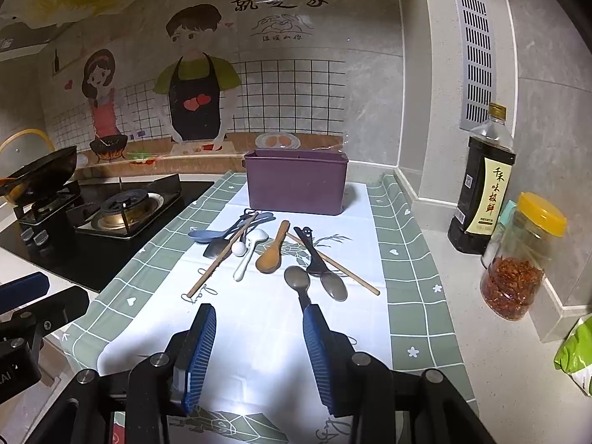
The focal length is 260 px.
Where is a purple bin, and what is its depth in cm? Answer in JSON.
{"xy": [288, 181], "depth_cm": 45.4}
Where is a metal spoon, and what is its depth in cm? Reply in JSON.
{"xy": [297, 279], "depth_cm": 33.2}
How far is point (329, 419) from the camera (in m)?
0.162
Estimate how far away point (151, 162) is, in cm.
74.4
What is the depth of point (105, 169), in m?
0.814
